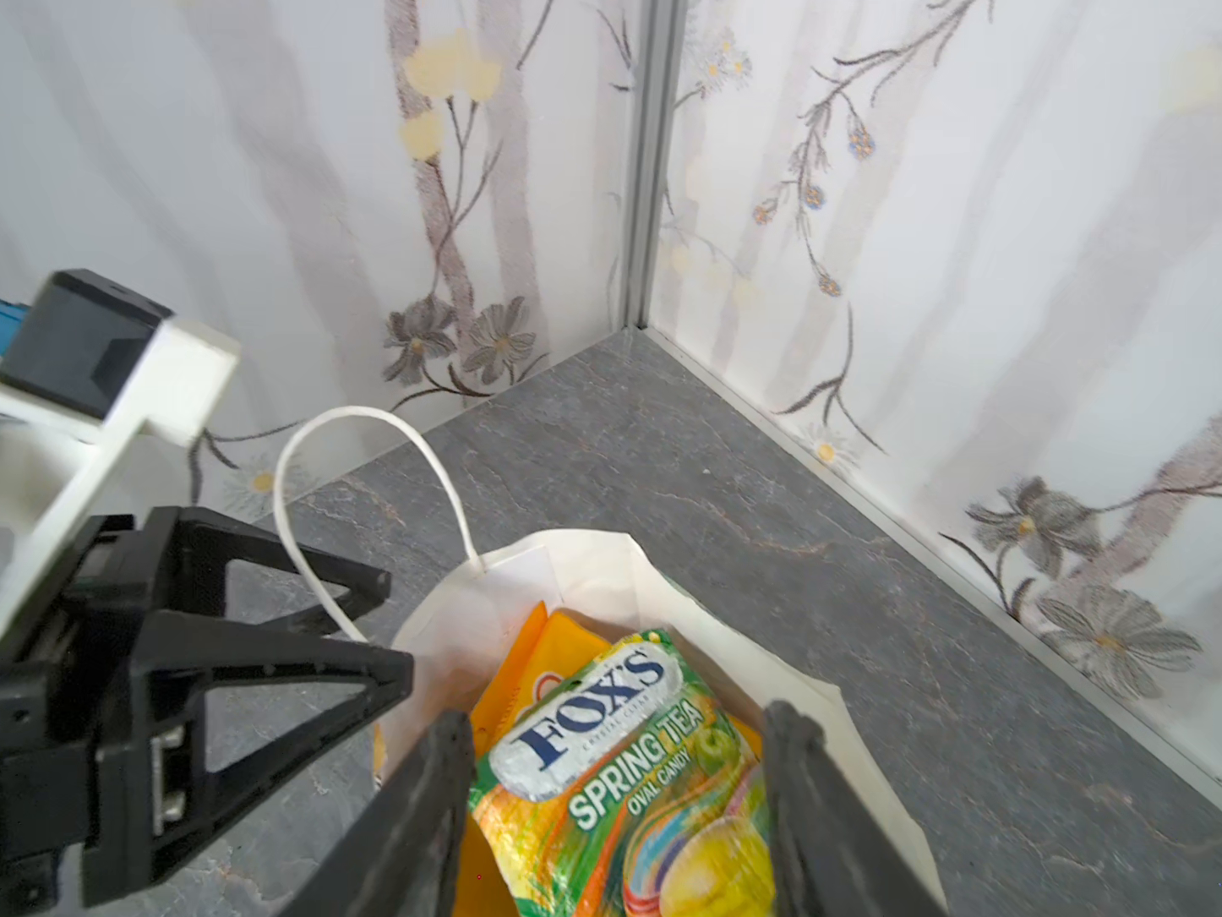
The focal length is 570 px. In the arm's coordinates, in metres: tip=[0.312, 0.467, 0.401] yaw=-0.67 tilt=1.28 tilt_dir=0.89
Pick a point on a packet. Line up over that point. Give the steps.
Packet: at (616, 801)
Going straight down, the gripper lands at: (588, 900)
Gap right in the picture ≈ 0.010 m
Gap up in the picture ≈ 0.027 m
Picture right, in the arm's axes = (cos(yaw), sin(yaw)) = (cos(-0.67), sin(-0.67)) = (0.784, -0.621)
Picture up, in the arm's axes = (-sin(yaw), cos(yaw)) = (0.621, 0.784)
Move = gap right × picture right + gap up × picture up = 0.010 × (0.784, -0.621) + 0.027 × (0.621, 0.784) = (0.025, 0.015) m
Target = tip + move = (0.312, 0.467) + (0.025, 0.015) = (0.337, 0.482) m
Length of the move = √(0.025² + 0.015²) = 0.029 m
Already lined up (within 0.02 m)? 0.029 ≥ 0.02, so no
